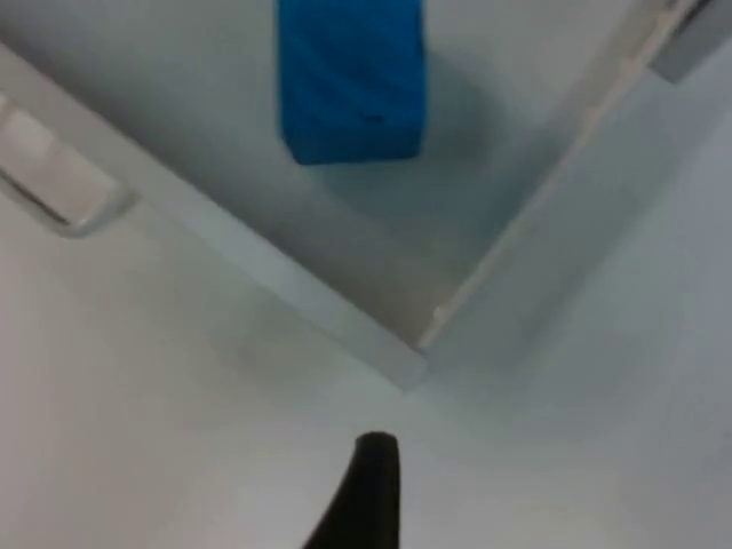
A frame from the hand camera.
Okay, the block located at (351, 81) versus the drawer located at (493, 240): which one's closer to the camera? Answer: The closer one is the block.
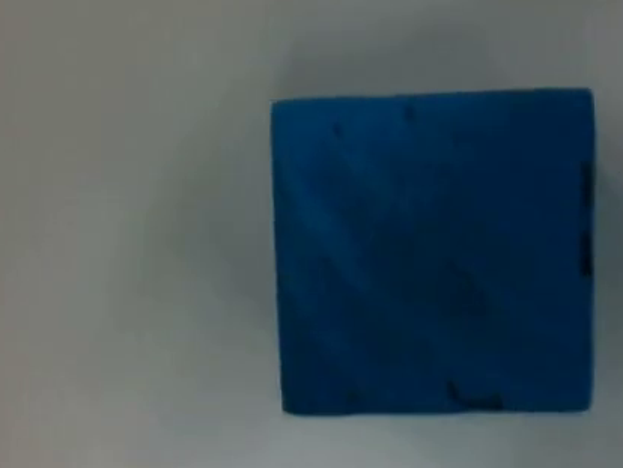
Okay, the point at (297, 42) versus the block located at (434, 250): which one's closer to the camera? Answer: The closer one is the block located at (434, 250).
